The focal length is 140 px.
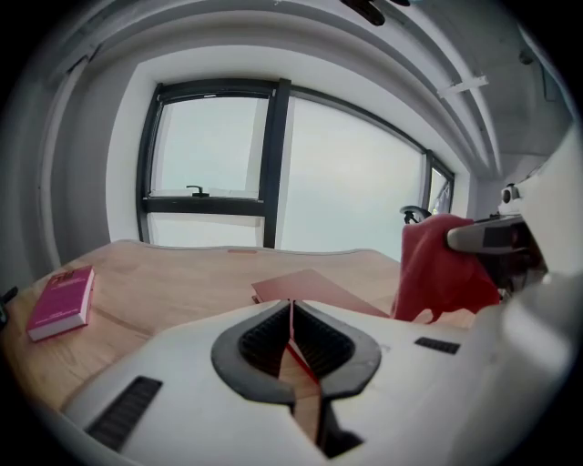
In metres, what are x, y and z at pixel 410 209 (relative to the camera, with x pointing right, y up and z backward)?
(0.556, 0.105, -0.520)

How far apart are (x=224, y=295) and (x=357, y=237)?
1113mm

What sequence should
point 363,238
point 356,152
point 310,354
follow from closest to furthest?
point 310,354 → point 356,152 → point 363,238

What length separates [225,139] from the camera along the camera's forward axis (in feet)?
2.48

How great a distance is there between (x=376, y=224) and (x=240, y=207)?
114.5cm

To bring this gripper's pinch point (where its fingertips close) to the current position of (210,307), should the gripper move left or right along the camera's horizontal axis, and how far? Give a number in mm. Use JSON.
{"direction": "left", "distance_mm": 169}

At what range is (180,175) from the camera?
752 mm

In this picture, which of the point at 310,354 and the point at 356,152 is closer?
the point at 310,354

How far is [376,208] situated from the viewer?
1097 millimetres

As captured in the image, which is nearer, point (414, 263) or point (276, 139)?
point (414, 263)

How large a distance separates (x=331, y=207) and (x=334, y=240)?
10.52 inches

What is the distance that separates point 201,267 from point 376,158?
140.2 centimetres

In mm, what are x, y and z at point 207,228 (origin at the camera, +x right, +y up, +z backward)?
(-577, 23, -866)

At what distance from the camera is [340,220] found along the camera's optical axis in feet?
3.44

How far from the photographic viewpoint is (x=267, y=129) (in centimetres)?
72.1

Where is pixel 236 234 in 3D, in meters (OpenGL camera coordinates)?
(-0.377, -0.015, -0.915)

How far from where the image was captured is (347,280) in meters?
0.38

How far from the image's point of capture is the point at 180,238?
839 millimetres

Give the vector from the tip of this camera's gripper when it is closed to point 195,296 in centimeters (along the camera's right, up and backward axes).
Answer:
(-22.0, -9.0, -14.5)

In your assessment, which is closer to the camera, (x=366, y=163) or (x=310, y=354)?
(x=310, y=354)

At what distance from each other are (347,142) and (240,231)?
41.32 inches

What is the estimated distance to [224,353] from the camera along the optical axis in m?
0.04

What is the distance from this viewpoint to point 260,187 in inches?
31.86

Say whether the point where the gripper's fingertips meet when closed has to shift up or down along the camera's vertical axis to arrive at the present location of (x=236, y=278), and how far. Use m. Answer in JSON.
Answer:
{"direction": "down", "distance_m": 0.072}

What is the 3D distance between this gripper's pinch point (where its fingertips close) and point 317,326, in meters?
0.04

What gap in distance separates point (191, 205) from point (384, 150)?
5.267ft

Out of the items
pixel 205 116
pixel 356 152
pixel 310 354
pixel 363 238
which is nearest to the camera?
pixel 310 354
